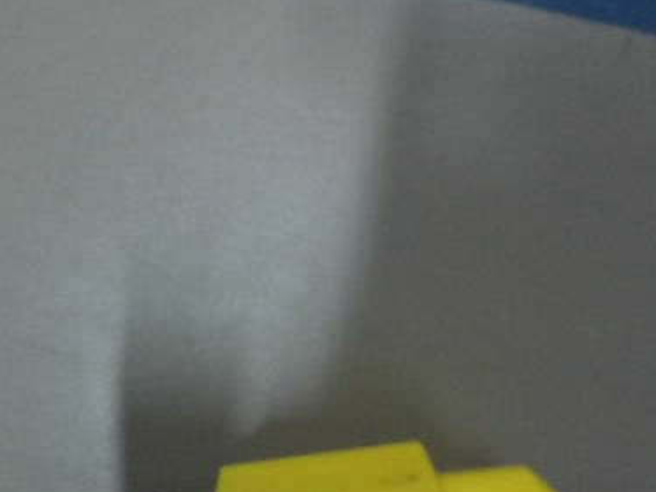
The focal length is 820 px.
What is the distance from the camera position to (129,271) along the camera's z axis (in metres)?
0.155

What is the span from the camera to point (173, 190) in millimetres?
153

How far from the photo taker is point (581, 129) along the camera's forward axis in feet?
0.495

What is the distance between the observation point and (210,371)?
15.7cm

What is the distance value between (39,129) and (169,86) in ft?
0.084

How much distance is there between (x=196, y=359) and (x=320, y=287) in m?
0.028

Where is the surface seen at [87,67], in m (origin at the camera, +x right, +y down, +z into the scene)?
(-0.044, -0.033, 0.152)

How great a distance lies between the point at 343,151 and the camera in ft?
0.499

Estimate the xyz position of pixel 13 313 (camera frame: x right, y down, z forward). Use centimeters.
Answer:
(-6.0, 1.3, 15.6)

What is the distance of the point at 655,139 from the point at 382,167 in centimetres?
5.1

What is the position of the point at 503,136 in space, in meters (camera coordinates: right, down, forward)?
(0.033, -0.020, 0.151)

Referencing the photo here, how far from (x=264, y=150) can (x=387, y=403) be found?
54mm

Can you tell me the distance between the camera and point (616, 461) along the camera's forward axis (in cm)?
15.7

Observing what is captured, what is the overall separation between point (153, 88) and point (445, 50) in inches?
2.13

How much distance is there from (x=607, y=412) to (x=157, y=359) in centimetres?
8.7

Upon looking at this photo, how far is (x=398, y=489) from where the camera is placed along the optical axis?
0.407ft

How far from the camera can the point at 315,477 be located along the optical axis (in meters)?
0.130

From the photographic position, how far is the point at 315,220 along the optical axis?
154mm
